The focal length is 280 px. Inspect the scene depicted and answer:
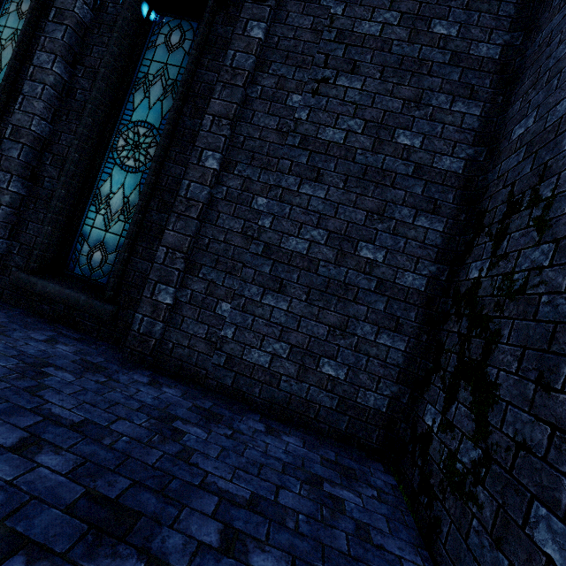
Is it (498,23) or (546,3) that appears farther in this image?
(498,23)

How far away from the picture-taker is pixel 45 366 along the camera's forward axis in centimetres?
296

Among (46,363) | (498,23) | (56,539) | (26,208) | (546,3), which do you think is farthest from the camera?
(26,208)

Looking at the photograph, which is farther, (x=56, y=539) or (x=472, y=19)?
(x=472, y=19)

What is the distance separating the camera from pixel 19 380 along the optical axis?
2.58 m

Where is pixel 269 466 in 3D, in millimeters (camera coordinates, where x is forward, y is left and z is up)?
(2545, 123, -1650)

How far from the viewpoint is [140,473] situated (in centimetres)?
199

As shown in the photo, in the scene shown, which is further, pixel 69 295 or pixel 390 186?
pixel 69 295

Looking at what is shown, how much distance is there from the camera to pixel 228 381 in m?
3.71

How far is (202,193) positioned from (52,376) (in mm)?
2684

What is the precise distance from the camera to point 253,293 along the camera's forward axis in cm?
375

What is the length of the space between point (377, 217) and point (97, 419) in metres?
3.64

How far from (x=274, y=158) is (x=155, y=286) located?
93.9 inches

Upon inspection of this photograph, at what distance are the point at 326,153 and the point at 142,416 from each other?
12.2 feet

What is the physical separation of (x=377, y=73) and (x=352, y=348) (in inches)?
143

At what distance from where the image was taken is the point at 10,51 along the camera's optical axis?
5.05 metres

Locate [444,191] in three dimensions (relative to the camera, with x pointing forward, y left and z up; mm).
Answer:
(3555, -2027, 1150)

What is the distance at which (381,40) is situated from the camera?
3793 mm

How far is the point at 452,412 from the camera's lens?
2.50 meters

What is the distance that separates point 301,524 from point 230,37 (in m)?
5.97

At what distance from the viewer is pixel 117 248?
4520 mm

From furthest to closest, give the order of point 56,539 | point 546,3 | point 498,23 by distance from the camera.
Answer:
1. point 498,23
2. point 546,3
3. point 56,539

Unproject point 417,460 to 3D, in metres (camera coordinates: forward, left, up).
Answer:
(2.81, -1.34, -1.76)
